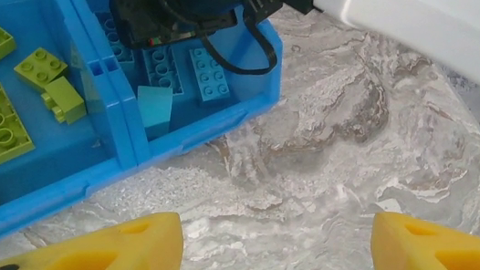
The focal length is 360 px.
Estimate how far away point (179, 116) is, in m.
0.379
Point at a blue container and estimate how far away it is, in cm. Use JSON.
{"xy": [78, 158], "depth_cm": 32.8}
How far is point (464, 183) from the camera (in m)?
0.494
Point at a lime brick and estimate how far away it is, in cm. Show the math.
Position in the image: (41, 67)
Endpoints: (26, 82), (55, 57)
Span in pixels = sqrt((55 - 26)**2 + (82 - 57)**2) = 38 px
Real span ~ 3.3 cm
Depth = focal length * real span / span in pixels = 360 * 3.3 / 38 = 31.3 cm
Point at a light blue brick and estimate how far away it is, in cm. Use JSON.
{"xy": [211, 80], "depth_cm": 39.2}
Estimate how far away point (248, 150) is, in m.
0.398
